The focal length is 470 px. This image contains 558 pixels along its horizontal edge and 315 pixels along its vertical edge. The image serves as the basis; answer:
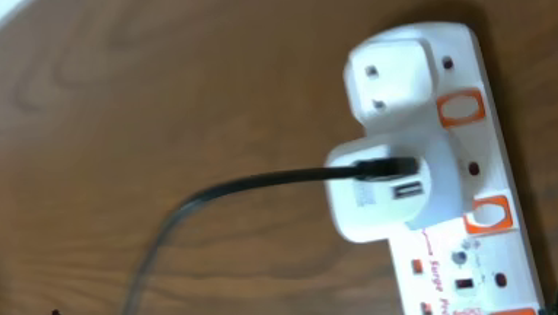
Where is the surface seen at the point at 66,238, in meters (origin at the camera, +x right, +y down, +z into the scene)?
(-0.220, 0.084, 0.493)

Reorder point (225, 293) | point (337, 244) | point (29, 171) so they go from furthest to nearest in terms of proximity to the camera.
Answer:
point (29, 171) → point (225, 293) → point (337, 244)

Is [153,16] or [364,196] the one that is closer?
[364,196]

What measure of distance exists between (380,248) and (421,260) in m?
0.043

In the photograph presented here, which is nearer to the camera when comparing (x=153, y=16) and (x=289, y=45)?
(x=289, y=45)

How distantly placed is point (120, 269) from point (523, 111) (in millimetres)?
360

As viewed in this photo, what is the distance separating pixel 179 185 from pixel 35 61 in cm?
27.1

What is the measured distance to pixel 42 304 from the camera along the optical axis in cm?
52.1

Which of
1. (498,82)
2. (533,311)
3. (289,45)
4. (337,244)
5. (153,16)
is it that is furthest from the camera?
(153,16)

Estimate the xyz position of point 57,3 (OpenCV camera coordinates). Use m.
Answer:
(-0.233, -0.162, 0.507)

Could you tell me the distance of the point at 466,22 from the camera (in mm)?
254

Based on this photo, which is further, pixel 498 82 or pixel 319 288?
pixel 319 288

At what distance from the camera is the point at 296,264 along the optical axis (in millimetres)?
319

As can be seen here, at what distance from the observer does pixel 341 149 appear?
24.0 cm

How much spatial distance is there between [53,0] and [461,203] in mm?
480

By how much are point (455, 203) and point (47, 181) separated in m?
0.450

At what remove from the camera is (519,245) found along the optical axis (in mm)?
220

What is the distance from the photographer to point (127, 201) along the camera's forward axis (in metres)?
0.431

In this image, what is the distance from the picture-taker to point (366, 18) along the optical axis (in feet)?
0.954

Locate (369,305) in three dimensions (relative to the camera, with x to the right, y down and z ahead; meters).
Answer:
(0.056, 0.091, 0.287)

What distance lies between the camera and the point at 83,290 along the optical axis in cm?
47.4

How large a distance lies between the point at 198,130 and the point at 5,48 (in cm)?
35.0

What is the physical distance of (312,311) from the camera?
31.2 centimetres
